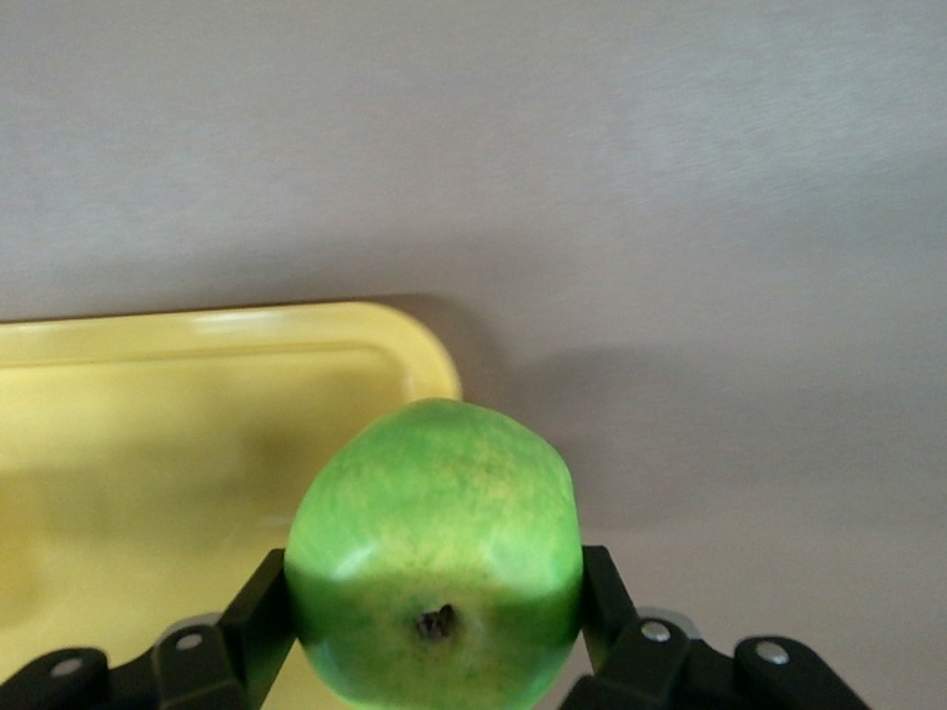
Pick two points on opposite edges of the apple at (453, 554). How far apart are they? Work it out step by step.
Physical size ~ 7.2 cm
Opposite edges: (286, 554), (580, 554)
Size in the image = 580 - 286 = 294 px
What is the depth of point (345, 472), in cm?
14.1
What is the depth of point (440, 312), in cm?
23.3
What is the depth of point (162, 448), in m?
0.26
